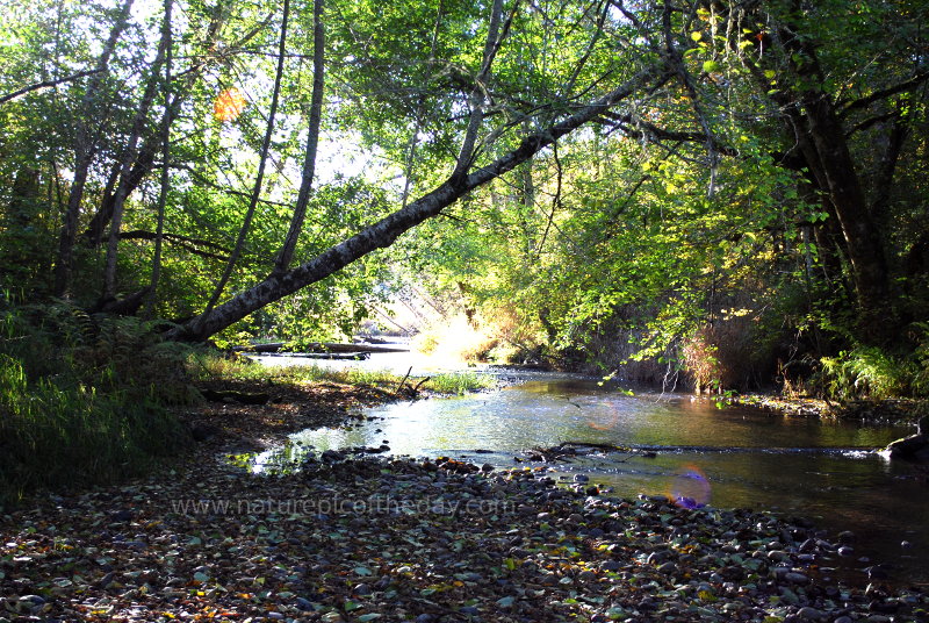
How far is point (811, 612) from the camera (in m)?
4.184
